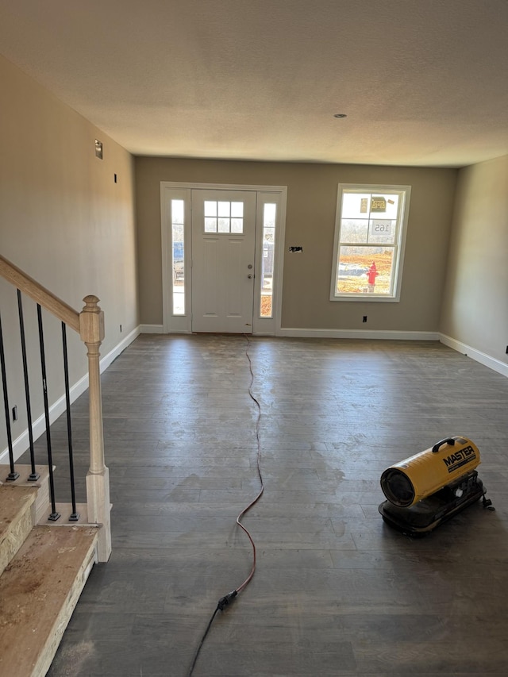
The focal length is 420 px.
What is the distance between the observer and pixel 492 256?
5227mm

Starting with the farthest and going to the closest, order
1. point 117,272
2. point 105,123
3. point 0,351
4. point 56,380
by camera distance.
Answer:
point 117,272
point 105,123
point 56,380
point 0,351

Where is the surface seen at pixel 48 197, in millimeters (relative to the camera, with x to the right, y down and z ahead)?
(-1565, -1074, 3191)

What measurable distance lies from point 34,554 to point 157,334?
15.8ft

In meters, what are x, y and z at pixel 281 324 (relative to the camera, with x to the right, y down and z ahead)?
(0.42, -0.22, 6.51)

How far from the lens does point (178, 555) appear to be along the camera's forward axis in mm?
1972

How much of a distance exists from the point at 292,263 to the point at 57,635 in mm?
5432

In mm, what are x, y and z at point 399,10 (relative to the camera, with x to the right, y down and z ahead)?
(660, -1486, 1903)

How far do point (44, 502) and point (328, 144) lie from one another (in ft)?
14.4

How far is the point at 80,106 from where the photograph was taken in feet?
11.6

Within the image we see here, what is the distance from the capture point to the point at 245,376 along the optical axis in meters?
4.59

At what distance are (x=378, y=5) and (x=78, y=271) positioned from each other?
3035 mm

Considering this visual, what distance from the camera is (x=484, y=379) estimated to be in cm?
470

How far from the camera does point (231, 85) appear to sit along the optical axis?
9.57 ft

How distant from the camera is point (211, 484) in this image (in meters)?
2.56

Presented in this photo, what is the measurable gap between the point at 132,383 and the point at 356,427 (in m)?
2.25

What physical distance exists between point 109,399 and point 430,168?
5.37m

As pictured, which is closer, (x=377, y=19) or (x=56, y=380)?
(x=377, y=19)

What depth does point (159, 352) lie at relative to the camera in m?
5.42

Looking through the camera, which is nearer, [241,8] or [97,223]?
[241,8]

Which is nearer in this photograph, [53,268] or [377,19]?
[377,19]

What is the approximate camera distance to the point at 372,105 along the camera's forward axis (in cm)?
325

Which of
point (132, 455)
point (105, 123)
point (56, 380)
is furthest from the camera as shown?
point (105, 123)
